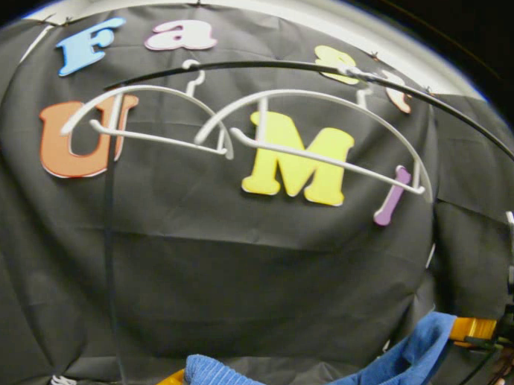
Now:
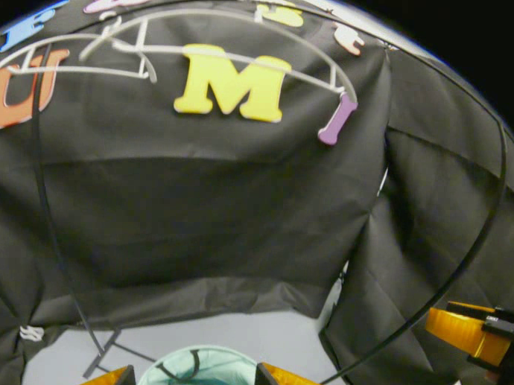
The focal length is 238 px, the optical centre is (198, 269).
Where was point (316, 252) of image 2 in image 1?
[360, 334]
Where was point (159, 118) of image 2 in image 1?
[226, 196]
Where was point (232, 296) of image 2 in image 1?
[272, 374]
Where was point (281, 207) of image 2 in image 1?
[334, 292]
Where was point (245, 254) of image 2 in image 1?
[292, 337]
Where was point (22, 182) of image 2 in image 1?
[77, 241]
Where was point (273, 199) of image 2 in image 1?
[327, 285]
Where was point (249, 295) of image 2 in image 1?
[288, 373]
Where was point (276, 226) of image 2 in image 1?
[327, 311]
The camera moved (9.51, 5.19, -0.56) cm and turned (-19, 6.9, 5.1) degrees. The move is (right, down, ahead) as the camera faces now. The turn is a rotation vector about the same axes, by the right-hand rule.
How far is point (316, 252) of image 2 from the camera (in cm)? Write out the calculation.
Match in image 1: (360, 334)
Lens distortion: too large to triangulate
Depth by eye ≈ 105.2 cm
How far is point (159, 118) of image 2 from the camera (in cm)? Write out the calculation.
Match in image 1: (226, 196)
Lens distortion: too large to triangulate
Depth by eye ≈ 50.8 cm
